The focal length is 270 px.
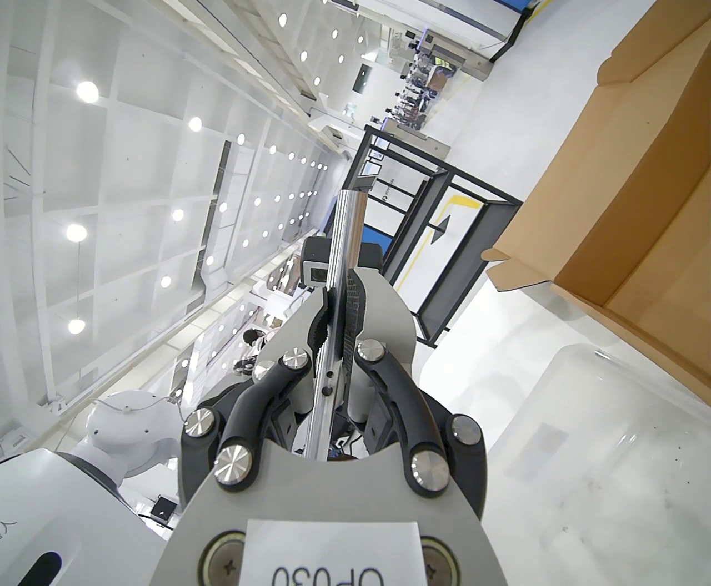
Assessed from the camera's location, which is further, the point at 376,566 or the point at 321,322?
the point at 321,322

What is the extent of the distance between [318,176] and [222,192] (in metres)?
2.22

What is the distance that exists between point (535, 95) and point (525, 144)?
571 millimetres

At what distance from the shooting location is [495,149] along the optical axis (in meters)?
2.55

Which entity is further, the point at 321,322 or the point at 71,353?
the point at 71,353

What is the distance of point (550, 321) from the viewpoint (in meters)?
0.34

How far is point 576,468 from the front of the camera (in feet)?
0.77

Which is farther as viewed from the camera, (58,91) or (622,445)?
(58,91)

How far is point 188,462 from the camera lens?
0.06 meters

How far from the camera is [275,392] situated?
77 mm

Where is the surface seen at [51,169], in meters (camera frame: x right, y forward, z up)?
(-3.037, 2.574, 1.186)

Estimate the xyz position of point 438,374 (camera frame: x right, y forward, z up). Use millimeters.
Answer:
(198, 558, -193)

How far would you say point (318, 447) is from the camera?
0.13 meters

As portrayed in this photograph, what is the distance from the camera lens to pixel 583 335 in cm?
28.8

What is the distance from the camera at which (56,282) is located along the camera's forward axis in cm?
299.0

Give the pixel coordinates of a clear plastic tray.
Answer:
(599, 400)

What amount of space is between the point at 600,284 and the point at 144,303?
5248 mm

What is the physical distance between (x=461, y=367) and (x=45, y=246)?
4234 mm
